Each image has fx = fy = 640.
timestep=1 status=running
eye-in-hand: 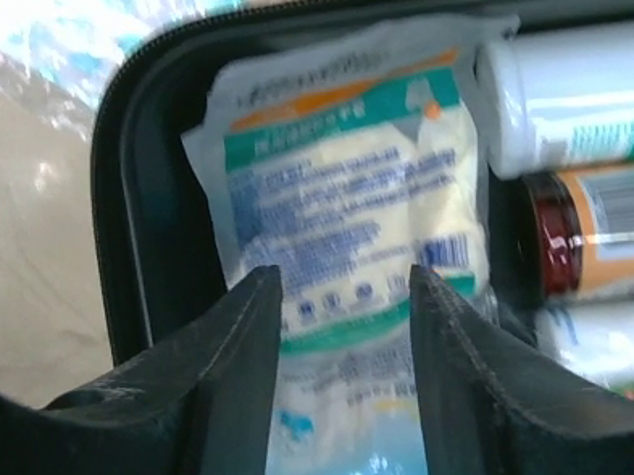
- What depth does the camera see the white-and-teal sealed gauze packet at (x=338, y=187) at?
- 8.1 inches or so.
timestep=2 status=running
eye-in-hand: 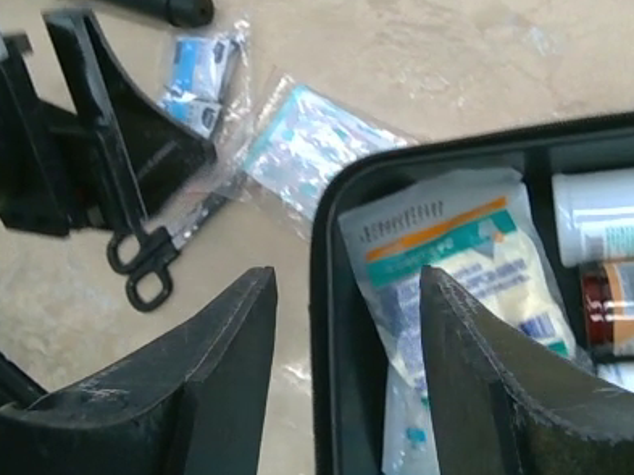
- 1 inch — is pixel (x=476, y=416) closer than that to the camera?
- no
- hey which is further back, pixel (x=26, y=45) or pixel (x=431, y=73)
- Pixel (x=431, y=73) is the farther one.
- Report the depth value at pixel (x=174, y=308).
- Pixel (x=174, y=308) sits about 16.5 inches away.
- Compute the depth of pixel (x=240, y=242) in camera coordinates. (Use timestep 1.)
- That's 7.7 inches.
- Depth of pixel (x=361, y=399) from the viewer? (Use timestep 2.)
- Its depth is about 12.3 inches.
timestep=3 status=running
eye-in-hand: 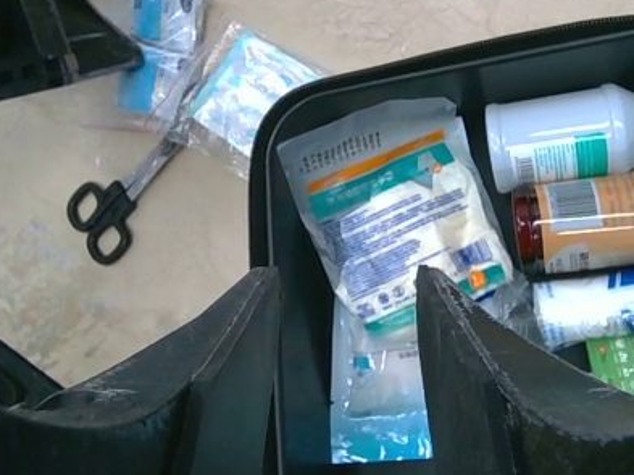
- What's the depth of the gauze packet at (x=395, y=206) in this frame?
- Depth: 13.1 inches.
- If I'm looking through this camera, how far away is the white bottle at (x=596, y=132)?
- 11.2 inches.
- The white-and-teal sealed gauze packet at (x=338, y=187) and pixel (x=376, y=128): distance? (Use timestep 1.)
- They're about 0.9 inches apart.
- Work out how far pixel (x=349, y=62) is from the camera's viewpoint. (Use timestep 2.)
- Roughly 15.9 inches.
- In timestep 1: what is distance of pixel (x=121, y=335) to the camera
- Its depth is about 6.7 inches.
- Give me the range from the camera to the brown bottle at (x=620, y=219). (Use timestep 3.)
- About 10.9 inches from the camera.
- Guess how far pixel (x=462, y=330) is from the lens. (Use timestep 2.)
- Its depth is about 3.9 inches.
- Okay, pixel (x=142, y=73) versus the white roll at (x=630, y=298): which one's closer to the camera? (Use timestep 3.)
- The white roll at (x=630, y=298) sits closer.
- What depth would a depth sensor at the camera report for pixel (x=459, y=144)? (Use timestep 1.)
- Depth: 8.3 inches.
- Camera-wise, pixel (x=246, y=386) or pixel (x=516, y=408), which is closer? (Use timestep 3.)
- Pixel (x=516, y=408) is closest.
